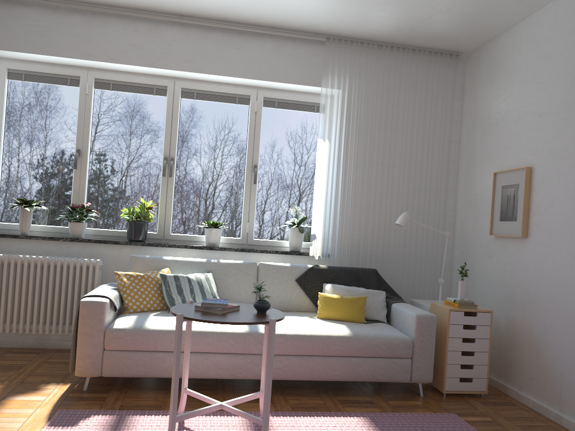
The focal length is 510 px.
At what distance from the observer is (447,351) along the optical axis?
366cm

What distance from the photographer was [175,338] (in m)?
2.49

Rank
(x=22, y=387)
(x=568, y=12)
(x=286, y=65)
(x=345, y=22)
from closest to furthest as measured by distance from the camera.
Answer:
(x=22, y=387) → (x=568, y=12) → (x=345, y=22) → (x=286, y=65)

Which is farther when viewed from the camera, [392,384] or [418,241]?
[418,241]

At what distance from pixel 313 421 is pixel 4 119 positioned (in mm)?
3635

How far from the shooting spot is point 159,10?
435 cm

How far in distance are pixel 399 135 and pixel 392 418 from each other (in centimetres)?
256

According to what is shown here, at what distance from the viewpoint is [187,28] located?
4480mm

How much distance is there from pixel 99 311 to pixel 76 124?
6.76 ft

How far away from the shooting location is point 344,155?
463cm

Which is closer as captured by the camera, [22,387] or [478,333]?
[22,387]

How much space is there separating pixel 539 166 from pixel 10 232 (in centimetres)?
434

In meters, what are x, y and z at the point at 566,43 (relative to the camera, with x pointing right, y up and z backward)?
(1.92, 1.18, -3.52)

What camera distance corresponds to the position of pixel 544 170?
3632 millimetres

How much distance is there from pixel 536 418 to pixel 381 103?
2.82 metres

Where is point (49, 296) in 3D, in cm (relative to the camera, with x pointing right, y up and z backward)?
(-190, -65, -405)

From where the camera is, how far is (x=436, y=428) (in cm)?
300

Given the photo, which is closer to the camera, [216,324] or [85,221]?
[216,324]

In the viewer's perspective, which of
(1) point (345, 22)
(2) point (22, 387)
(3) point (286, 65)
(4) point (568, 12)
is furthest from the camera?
(3) point (286, 65)

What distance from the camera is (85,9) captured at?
4.29 metres

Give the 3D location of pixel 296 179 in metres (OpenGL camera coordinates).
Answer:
(0.09, 0.34, -4.88)

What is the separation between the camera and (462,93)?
4.89 metres

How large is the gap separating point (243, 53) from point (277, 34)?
0.35 meters
